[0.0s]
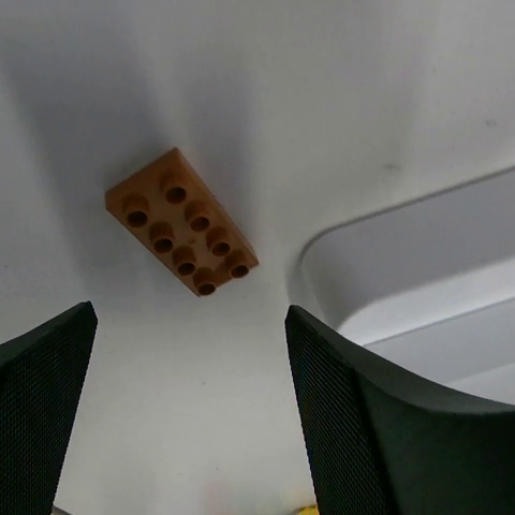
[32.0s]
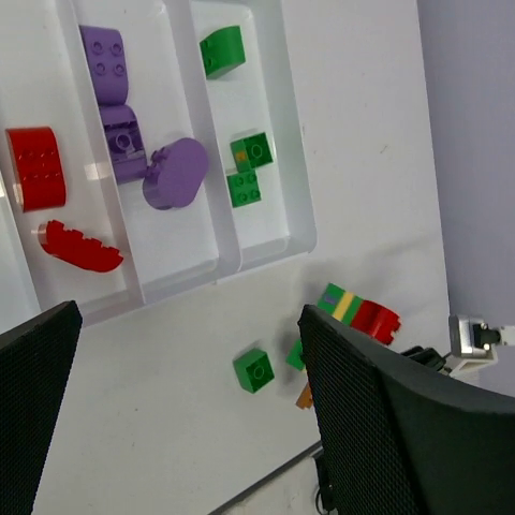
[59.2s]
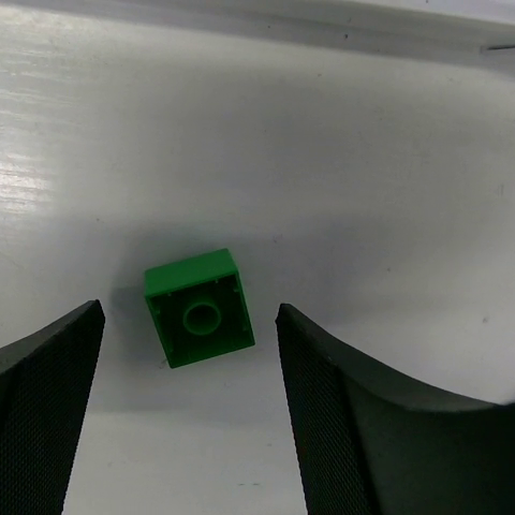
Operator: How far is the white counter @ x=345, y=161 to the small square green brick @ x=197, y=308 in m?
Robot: The white counter @ x=345, y=161 and the small square green brick @ x=197, y=308 sit about 0.073 metres from each other.
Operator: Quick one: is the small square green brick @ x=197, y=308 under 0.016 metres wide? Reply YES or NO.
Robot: NO
